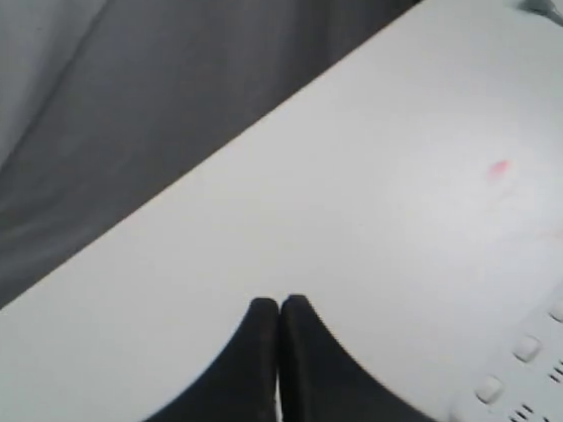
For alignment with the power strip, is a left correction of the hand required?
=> nope
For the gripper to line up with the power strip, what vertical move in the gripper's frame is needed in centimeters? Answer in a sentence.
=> For the arm to point straight at the power strip, its up/down shift in the gripper's own frame is 16.5 cm down.
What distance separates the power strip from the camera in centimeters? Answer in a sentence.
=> Judging by eye, the power strip is 34.0 cm from the camera.
